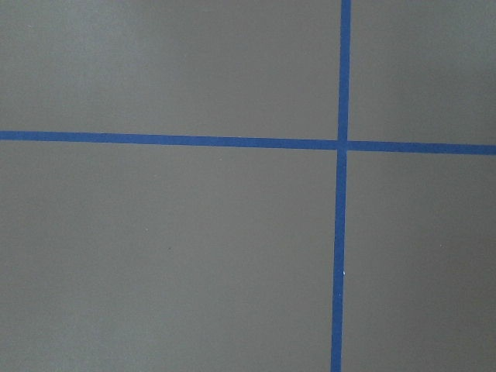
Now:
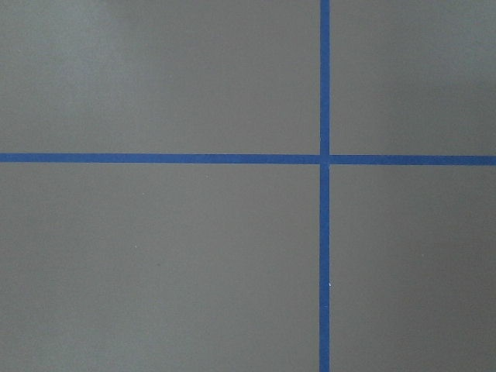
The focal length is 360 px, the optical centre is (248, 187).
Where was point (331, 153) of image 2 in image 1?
[349, 138]
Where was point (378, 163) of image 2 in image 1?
[397, 151]
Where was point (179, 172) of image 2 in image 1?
[192, 155]
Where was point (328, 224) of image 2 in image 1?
[343, 212]
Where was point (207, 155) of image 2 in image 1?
[221, 138]
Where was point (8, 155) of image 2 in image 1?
[16, 133]
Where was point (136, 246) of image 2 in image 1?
[145, 230]
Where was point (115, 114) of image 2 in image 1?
[127, 93]
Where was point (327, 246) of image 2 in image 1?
[342, 234]
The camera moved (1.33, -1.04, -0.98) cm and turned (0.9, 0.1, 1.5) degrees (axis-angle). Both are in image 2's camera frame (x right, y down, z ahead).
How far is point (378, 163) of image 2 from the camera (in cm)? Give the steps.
Match in image 1: (397, 151)
Lens distortion: small
Corrected for the turn = (397, 151) rotated by (-0.9, -0.1, -1.5) degrees = (395, 153)
Shift in x = 395 - 378 = 17 px
Pixels from centre = 395 - 248 = 147 px
Depth = (focal length × move right - pixels from centre × move ahead) / shift = (360 × 1.33 - 147 × (-0.98)) / 17 = (478.8 - (-144.06)) / 17 = 622.86 / 17 = 36.6 cm
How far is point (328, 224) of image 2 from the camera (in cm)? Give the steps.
Match in image 1: (343, 212)
Lens distortion: small
Corrected for the turn = (343, 212) rotated by (-0.9, -0.1, -1.5) degrees = (343, 215)
Shift in x = 343 - 328 = 15 px
Pixels from centre = 343 - 248 = 95 px
Depth = (focal length × move right - pixels from centre × move ahead) / shift = (360 × 1.33 - 95 × (-0.98)) / 15 = (478.8 - (-93.1)) / 15 = 571.9 / 15 = 38.1 cm
